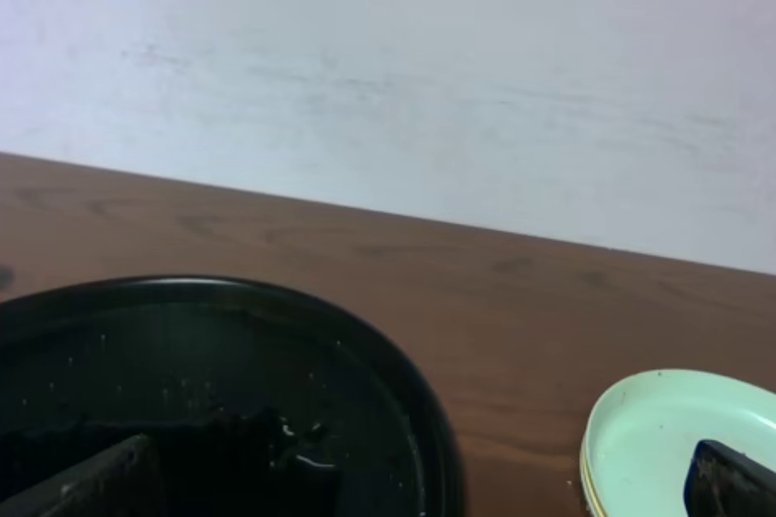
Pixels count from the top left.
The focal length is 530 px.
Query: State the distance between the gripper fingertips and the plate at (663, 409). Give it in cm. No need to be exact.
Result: 30 cm
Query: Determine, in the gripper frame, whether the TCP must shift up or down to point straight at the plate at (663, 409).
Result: down
